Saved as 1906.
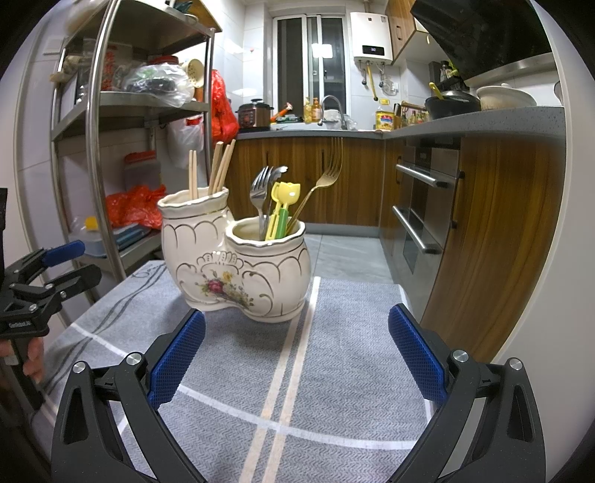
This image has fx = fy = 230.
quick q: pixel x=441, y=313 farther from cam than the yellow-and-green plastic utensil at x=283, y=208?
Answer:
yes
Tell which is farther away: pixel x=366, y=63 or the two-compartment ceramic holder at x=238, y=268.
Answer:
pixel x=366, y=63
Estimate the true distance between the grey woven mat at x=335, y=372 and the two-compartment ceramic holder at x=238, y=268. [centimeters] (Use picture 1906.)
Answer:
13.0 cm
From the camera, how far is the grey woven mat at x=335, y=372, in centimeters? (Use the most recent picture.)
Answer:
17.8 cm
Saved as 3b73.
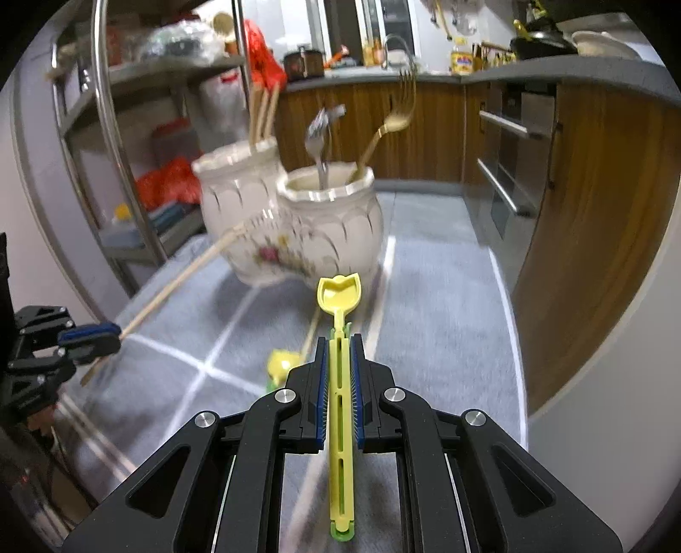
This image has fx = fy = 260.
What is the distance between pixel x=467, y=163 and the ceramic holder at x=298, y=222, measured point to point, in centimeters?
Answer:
146.9 cm
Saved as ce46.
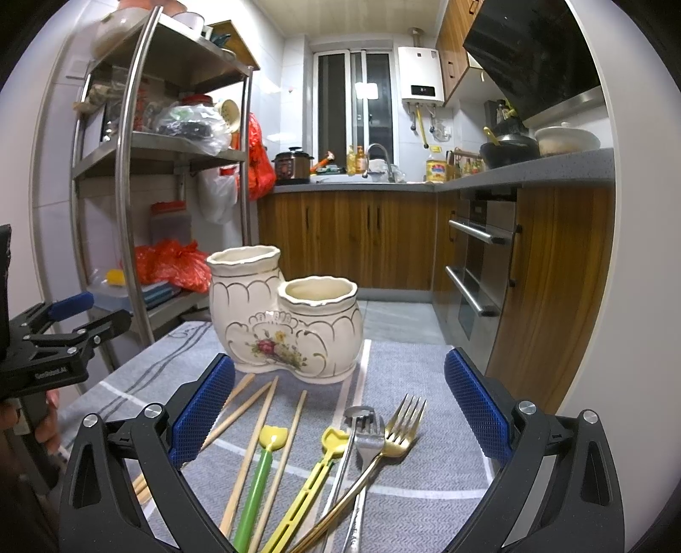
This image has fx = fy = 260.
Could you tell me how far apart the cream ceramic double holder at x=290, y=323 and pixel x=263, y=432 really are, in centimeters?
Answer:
10.5 cm
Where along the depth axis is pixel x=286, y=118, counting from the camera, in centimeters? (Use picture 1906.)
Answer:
195.6 cm
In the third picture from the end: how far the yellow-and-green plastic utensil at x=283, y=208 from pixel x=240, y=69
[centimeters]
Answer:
214.7 cm
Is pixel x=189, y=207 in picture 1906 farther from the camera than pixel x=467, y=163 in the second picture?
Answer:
no
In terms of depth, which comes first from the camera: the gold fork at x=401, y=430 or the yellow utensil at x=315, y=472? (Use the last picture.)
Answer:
the yellow utensil
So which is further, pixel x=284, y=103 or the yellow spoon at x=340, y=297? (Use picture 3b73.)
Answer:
pixel x=284, y=103
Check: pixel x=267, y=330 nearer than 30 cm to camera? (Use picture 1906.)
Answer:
yes
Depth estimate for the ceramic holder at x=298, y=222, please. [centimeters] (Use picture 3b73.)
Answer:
19.4 cm
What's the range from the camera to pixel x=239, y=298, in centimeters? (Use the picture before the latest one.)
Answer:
25.1 cm
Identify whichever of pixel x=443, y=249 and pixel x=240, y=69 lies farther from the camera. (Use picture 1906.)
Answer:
pixel x=240, y=69
